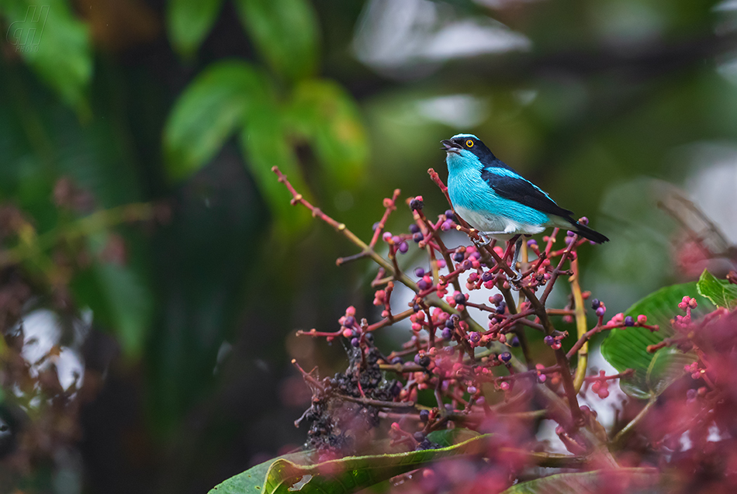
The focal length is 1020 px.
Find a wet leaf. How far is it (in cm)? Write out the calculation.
Pixel: (640, 339)
Edges: (624, 392), (685, 283)
Size in pixels = √((685 − 624)² + (392 − 283)²) = 125 px
Physical size ≈ 7.7 cm
Distance = focal length × physical size ÷ size in pixels = 1020 × 7.7 ÷ 125 = 62.8 cm
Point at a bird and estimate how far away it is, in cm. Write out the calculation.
Pixel: (501, 197)
Edges: (441, 143), (602, 242)
Size in pixels = √((602 − 441)² + (242 − 143)²) = 189 px
Physical size ≈ 10.4 cm
Distance = focal length × physical size ÷ size in pixels = 1020 × 10.4 ÷ 189 = 56.1 cm
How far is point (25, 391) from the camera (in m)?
0.88
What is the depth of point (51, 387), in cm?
91.3
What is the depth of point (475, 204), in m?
0.56
